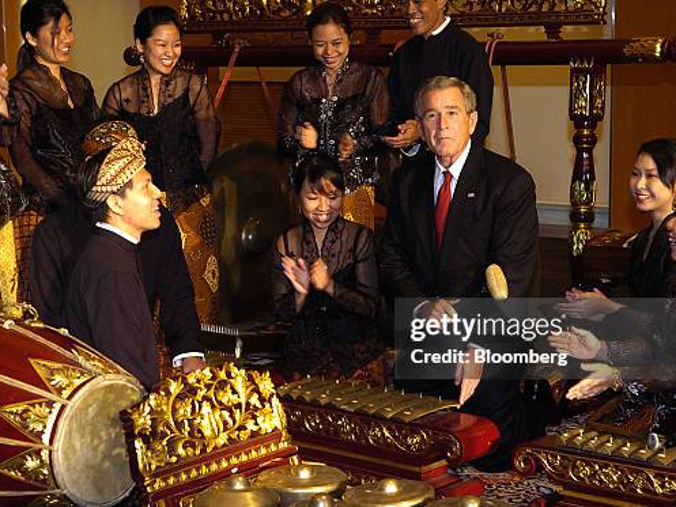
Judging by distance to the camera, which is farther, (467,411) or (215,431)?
(467,411)

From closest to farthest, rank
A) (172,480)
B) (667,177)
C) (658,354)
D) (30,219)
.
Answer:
(172,480) < (658,354) < (667,177) < (30,219)

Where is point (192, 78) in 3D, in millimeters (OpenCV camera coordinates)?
(-519, -626, 4685)

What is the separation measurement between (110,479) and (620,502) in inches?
42.4

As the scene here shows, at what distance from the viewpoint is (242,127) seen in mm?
7341

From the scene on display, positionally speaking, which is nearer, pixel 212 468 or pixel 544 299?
pixel 212 468

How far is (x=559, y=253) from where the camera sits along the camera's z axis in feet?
21.8

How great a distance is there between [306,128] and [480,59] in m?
0.65

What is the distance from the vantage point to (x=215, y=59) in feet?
17.4

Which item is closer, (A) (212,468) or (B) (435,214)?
(A) (212,468)

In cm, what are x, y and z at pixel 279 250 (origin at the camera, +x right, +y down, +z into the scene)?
(-18, -1, 412)

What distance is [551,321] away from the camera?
3.80 meters

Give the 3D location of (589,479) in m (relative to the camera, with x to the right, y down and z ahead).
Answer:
(0.54, 0.48, 2.83)

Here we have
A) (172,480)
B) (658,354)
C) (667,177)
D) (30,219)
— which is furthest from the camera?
(30,219)

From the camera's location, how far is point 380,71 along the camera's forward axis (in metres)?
4.61

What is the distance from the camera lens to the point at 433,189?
379 cm

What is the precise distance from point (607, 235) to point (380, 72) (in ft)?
3.15

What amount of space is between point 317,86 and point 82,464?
2353 millimetres

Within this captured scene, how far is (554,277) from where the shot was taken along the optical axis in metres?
5.94

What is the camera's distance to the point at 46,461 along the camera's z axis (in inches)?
96.6

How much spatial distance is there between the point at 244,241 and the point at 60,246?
5.11 feet

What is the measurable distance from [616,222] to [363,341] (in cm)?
352

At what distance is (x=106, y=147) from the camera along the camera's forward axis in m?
3.20
